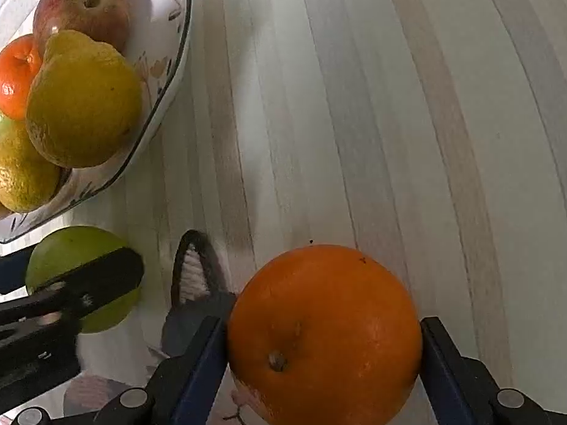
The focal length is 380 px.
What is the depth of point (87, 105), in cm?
13.3
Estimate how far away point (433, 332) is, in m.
0.10
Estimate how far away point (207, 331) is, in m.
0.10
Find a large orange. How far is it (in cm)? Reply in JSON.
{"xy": [324, 334], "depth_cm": 9.1}
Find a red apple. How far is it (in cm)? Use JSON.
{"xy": [86, 2], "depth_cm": 14.9}
